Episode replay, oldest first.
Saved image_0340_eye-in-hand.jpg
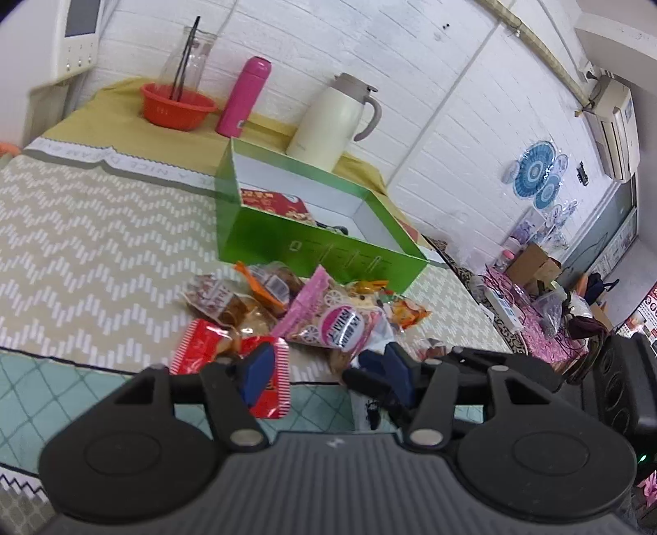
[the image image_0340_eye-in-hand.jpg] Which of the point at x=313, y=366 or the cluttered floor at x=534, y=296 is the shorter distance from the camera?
the point at x=313, y=366

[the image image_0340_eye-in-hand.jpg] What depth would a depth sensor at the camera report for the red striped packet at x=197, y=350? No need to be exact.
0.21 meters

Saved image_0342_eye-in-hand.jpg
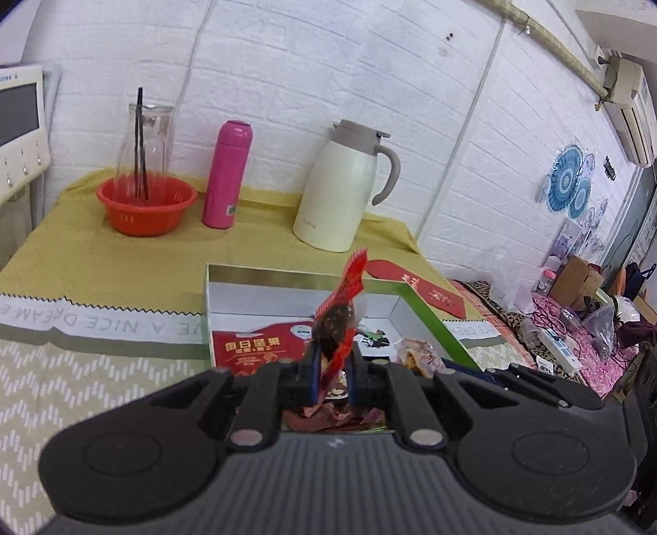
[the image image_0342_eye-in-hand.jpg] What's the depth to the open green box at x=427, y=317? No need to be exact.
0.40 meters

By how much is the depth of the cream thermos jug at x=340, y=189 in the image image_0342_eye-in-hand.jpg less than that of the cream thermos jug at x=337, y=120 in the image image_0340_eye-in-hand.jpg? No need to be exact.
0.09 meters

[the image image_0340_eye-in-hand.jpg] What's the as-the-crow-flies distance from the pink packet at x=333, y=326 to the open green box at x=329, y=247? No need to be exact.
0.11 meters

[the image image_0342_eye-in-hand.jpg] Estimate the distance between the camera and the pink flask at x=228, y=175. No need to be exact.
0.50 meters

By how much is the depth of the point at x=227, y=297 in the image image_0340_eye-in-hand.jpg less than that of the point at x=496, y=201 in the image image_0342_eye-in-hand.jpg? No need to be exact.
0.67 meters

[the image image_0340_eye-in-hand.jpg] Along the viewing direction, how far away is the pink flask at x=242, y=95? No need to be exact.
0.57 meters

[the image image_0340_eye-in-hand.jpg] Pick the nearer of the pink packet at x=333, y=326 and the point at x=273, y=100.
the pink packet at x=333, y=326

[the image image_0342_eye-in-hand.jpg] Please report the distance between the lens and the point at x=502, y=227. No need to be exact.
0.98 meters

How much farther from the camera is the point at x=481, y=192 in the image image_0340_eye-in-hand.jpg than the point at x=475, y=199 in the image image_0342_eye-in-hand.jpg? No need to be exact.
0.30 meters

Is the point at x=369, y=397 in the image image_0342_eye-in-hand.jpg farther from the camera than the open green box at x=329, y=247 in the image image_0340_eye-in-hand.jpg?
no

